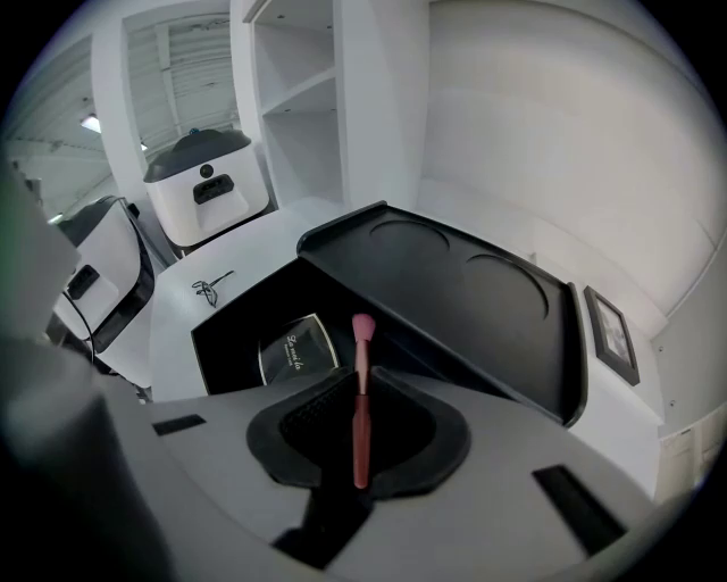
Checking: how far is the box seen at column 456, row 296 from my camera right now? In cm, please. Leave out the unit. 11.5
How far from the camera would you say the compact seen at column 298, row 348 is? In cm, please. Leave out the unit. 13.3
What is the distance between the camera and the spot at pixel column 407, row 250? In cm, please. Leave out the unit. 15.4
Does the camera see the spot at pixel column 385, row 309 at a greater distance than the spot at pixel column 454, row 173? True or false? false
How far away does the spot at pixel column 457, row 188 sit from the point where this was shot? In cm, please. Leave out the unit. 31.4
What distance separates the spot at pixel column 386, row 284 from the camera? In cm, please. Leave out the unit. 12.5
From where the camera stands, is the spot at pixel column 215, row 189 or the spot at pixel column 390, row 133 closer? spot at pixel column 390, row 133
